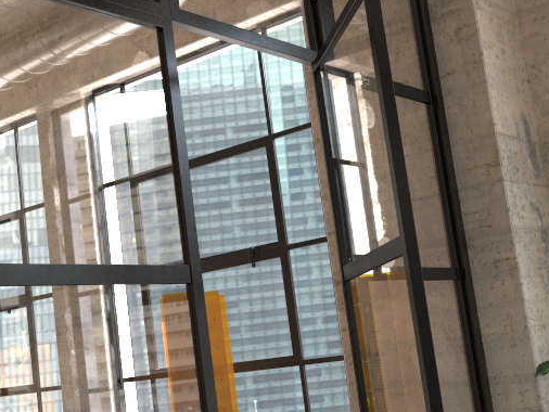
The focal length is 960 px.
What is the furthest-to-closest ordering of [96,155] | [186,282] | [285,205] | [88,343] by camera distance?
[285,205], [186,282], [96,155], [88,343]

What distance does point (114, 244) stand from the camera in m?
2.48

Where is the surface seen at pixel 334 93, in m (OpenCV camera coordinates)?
(0.20, -0.37, 3.22)

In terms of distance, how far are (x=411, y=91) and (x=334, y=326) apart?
1.53 metres

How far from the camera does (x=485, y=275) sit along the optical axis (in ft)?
13.2

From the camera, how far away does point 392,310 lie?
281cm

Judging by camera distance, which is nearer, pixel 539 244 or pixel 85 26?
pixel 85 26

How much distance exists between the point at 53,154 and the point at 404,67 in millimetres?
2031

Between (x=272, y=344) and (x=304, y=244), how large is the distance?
59 centimetres

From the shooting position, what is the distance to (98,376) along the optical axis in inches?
92.4

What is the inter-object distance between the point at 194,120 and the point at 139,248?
127 inches

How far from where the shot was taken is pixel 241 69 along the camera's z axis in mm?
5520

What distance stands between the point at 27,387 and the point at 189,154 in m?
3.63

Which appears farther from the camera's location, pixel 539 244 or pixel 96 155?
pixel 539 244

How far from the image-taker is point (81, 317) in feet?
7.69

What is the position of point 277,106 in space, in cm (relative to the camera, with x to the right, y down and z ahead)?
(1, -55, 535)

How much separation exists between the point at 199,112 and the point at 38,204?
3.44 m

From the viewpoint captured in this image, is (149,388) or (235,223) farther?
(235,223)

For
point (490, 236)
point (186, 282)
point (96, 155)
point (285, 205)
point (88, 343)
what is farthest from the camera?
point (285, 205)

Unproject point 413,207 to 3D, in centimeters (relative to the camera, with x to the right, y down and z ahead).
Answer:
(55, 1, 386)

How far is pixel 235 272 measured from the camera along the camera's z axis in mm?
5462

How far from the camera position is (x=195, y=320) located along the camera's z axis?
8.75 feet

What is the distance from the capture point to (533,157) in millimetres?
4315
